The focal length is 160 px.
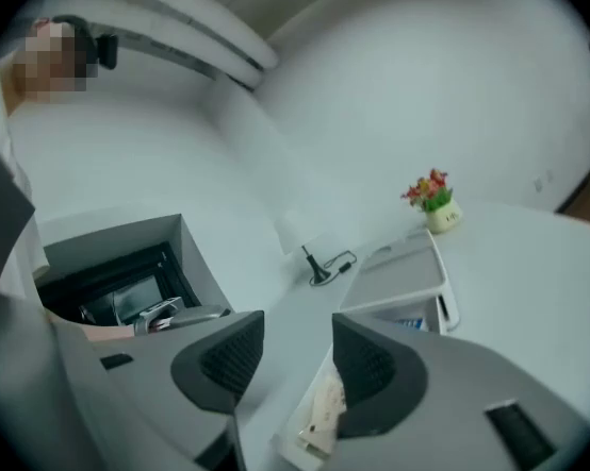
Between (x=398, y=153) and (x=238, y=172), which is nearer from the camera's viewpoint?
(x=398, y=153)

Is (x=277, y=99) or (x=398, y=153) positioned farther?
(x=277, y=99)

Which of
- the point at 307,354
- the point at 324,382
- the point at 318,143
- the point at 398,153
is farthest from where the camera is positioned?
the point at 318,143

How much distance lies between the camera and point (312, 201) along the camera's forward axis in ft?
3.334

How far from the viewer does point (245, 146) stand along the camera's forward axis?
1.124 meters

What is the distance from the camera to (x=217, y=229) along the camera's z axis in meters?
0.785

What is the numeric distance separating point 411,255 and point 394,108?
1082 mm

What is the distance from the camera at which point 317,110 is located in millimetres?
988

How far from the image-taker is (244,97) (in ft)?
3.363

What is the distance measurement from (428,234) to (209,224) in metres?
0.869

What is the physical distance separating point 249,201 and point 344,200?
66.4 centimetres

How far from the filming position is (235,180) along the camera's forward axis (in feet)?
3.589

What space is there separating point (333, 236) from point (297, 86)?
121.6 cm

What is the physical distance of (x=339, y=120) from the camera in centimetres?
95.1

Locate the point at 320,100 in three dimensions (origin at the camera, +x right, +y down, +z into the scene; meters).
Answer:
(0.180, -0.996, 0.963)

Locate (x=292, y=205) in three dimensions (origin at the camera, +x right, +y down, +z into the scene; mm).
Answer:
(-18, -203, 1078)

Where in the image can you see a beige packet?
[325, 411]

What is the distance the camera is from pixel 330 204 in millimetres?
1103
